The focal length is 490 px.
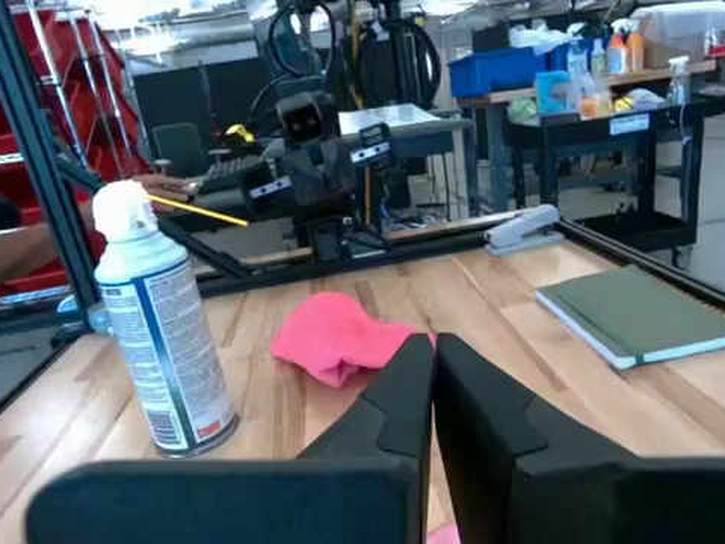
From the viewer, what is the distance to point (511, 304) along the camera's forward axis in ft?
1.835

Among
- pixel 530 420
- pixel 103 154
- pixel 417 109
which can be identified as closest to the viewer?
pixel 530 420

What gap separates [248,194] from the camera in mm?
583

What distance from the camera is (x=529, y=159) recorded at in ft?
8.325

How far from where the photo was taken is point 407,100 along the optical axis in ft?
4.939

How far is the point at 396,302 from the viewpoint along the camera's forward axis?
0.619m

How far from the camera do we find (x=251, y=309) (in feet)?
2.243

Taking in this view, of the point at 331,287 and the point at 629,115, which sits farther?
the point at 629,115

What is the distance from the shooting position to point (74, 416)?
485 mm

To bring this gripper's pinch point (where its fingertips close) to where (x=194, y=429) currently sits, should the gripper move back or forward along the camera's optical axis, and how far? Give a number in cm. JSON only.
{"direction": "forward", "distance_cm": 28.1}

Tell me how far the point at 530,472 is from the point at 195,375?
0.367 meters

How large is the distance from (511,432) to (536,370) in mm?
397

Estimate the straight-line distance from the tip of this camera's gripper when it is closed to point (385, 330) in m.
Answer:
0.410

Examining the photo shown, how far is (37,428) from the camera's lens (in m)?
0.476

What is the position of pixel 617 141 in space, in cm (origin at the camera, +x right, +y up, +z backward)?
(121.7, 62.5, -226.4)

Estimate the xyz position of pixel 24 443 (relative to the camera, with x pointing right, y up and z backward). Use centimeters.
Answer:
(-30.4, -15.5, -45.4)

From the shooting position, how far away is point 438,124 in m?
1.048

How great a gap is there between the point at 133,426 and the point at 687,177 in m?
2.691

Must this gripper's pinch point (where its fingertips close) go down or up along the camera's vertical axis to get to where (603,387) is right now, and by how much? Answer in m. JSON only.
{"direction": "down", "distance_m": 0.076}

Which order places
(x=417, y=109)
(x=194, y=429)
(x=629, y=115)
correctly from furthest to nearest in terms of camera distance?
(x=629, y=115) → (x=417, y=109) → (x=194, y=429)

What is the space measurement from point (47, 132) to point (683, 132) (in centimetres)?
254.7

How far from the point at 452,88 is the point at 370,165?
2.430 m

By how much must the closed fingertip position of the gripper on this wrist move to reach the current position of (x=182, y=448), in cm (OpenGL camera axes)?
(-15.8, -12.1, -28.4)

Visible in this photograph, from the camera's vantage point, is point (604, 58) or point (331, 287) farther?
point (604, 58)

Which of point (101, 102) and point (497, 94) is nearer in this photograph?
point (497, 94)

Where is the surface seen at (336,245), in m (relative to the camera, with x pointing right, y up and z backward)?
(-0.040, 0.041, -0.764)

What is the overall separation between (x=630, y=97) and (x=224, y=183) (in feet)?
7.853
